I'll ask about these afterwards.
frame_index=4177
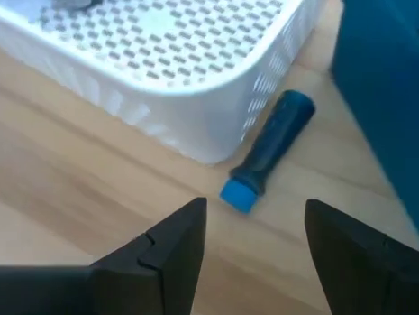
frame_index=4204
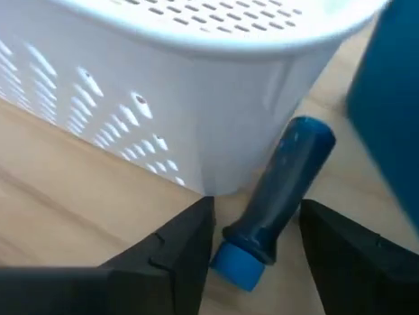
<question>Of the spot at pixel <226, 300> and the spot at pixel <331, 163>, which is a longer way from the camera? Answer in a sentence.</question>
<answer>It would be the spot at pixel <331, 163>.</answer>
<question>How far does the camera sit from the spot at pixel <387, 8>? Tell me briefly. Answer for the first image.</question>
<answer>10 centimetres from the camera.</answer>
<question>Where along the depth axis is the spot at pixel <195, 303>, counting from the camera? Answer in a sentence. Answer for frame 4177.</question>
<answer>The camera is 13 centimetres from the spot at pixel <195, 303>.</answer>
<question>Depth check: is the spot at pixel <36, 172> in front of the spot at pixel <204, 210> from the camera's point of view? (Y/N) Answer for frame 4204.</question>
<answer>N</answer>
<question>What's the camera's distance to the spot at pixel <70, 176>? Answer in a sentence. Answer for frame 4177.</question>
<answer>I'd say 16 centimetres.</answer>
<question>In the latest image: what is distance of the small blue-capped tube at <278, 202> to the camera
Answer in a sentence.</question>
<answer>The small blue-capped tube at <278, 202> sits about 9 centimetres away.</answer>
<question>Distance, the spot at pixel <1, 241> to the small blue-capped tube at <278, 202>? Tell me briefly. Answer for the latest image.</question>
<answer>Estimated: 9 centimetres.</answer>
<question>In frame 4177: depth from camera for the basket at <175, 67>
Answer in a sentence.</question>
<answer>The basket at <175, 67> sits about 17 centimetres away.</answer>
